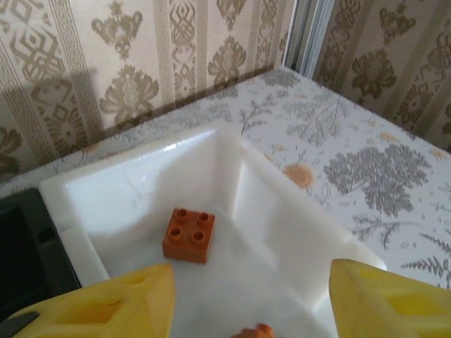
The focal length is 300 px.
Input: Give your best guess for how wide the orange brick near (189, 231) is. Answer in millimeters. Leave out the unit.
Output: 32
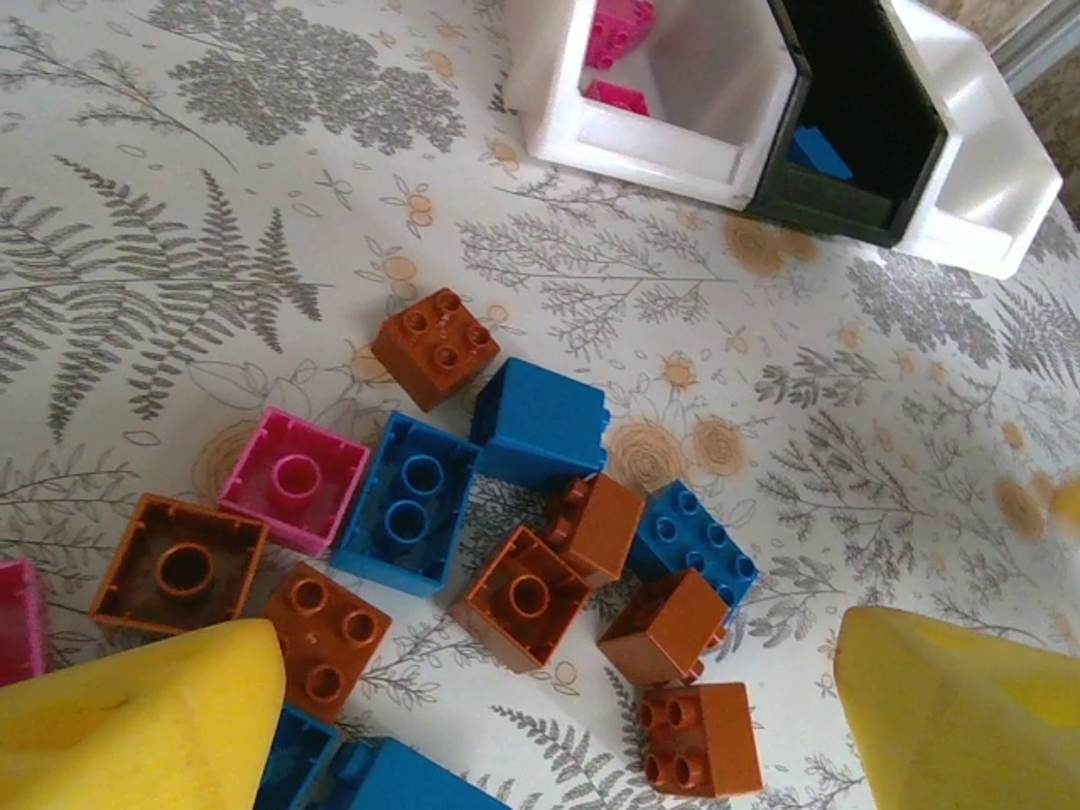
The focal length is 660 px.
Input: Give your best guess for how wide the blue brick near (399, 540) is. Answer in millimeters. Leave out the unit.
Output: 32
